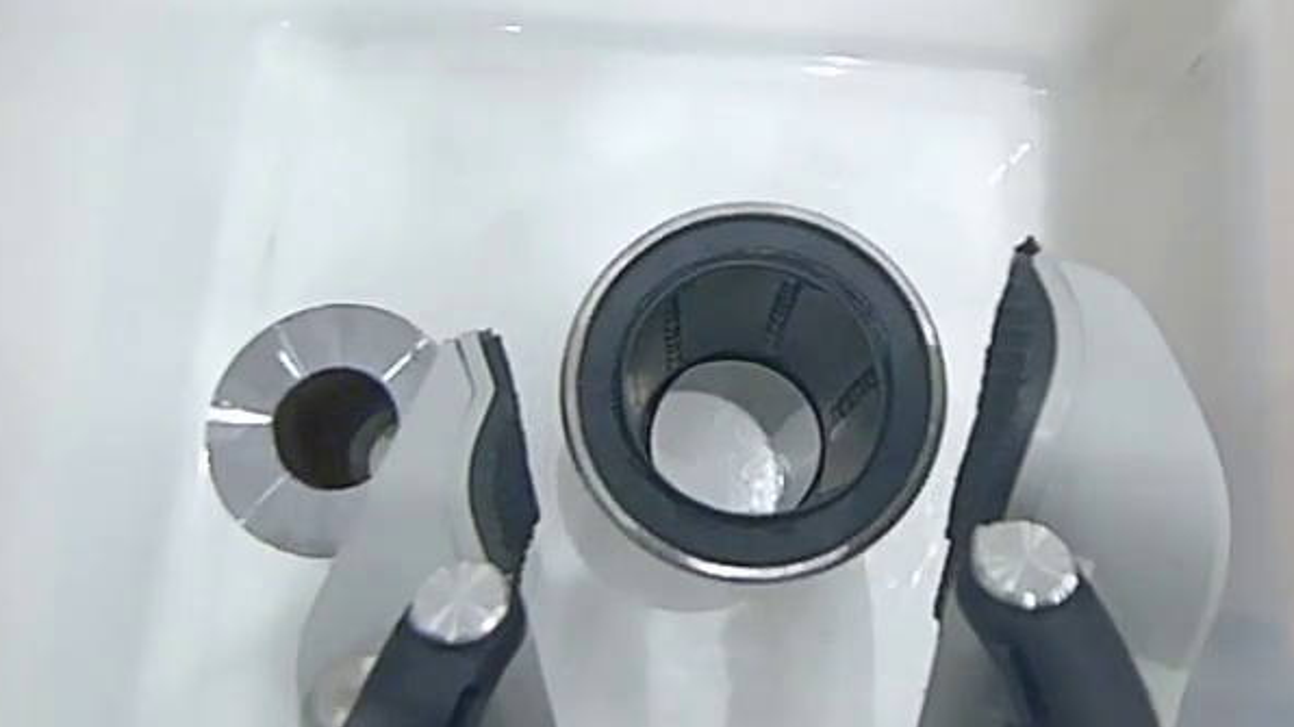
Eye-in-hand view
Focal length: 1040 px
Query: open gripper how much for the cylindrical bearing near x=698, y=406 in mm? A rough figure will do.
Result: I'd estimate 50 millimeters.
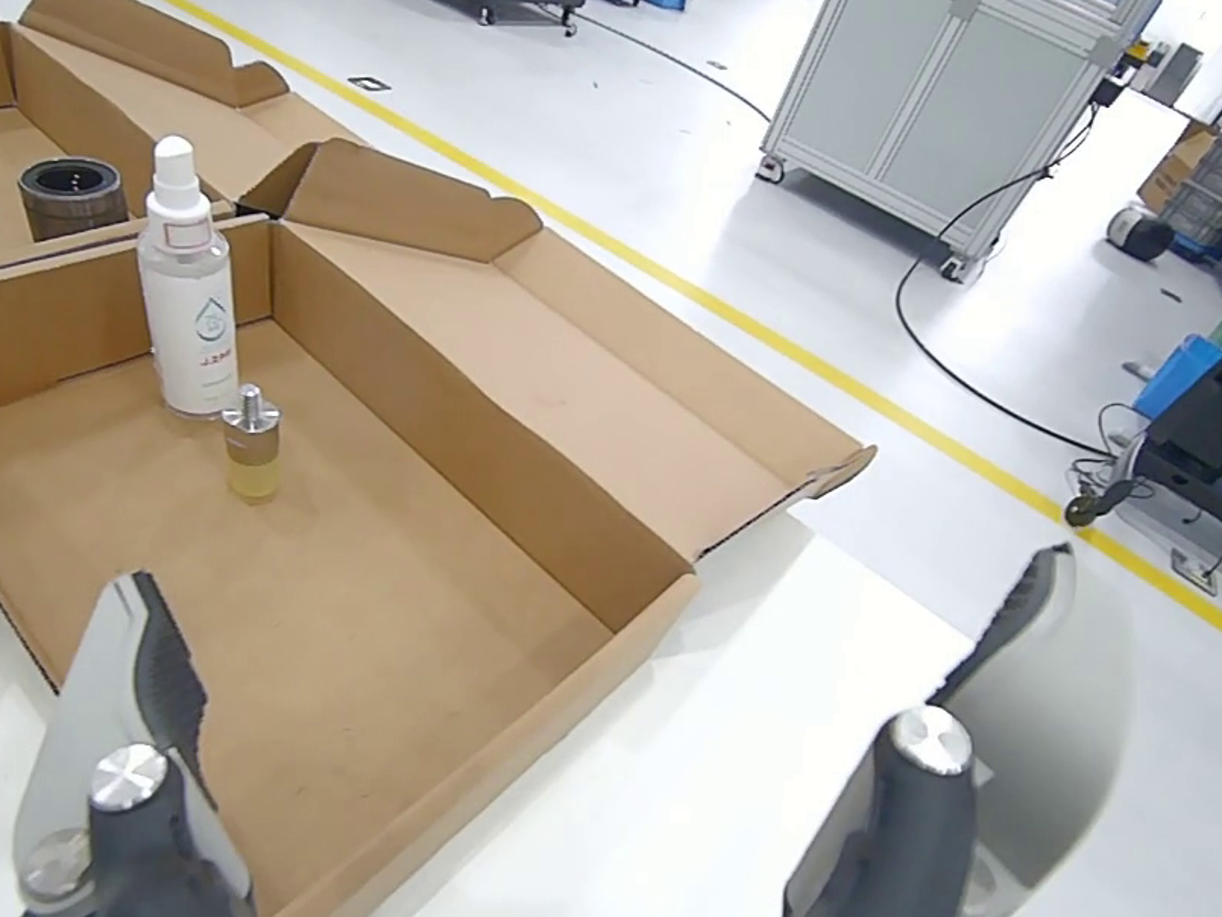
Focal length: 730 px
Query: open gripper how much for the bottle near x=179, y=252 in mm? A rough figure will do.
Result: I'd estimate 40 millimeters.
